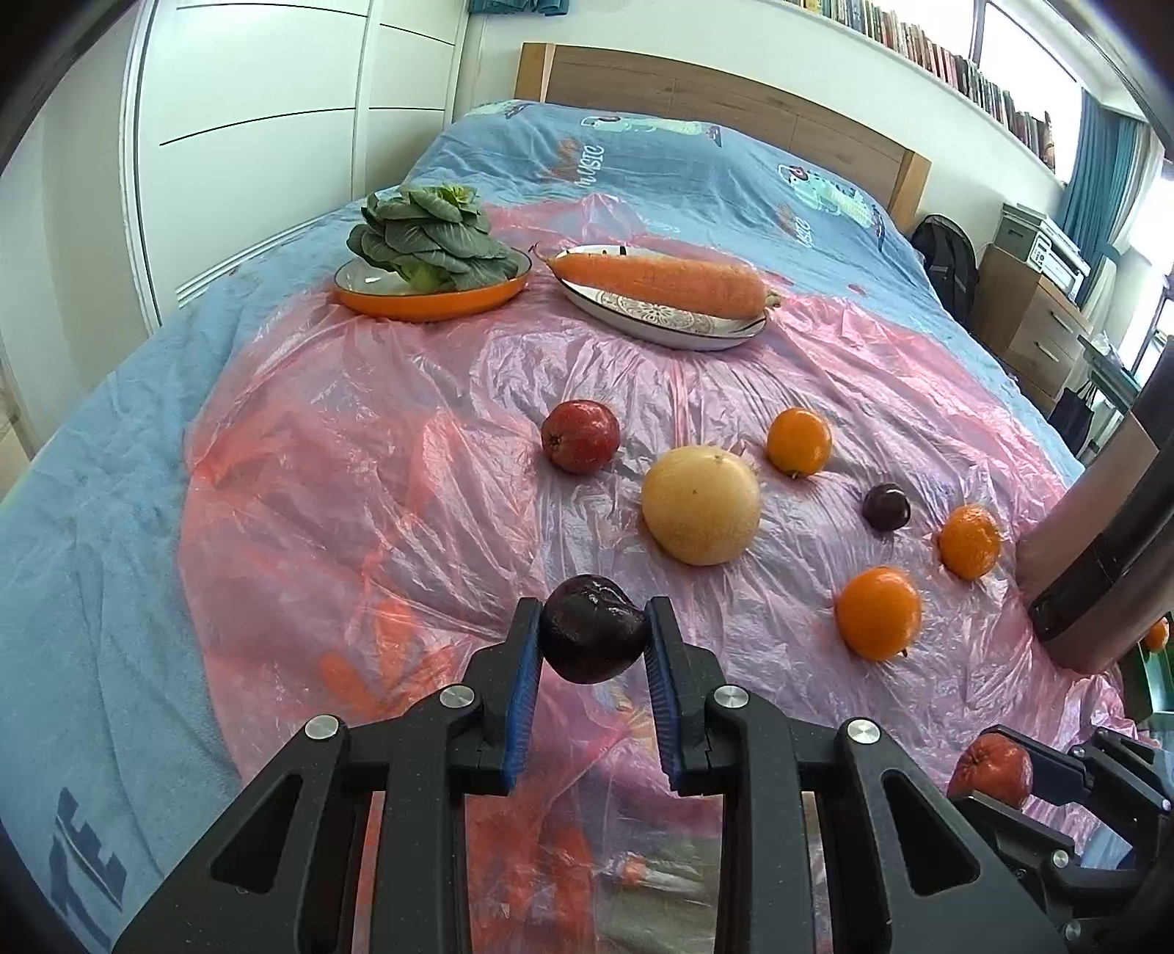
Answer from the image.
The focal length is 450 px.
In mm, what is the displacement from the camera's optical center to the large yellow pomelo? Use the axes x forward, y right, z down.
(169, 43, 4)
What is the 3D position of the big carrot relative to the camera, given as x, y, z in mm with axes x forward, y right, z down?
(322, 62, -167)
xyz of the small dark plum relative to the camera, in mm, axes x forward, y right, z down.
(206, 161, 6)
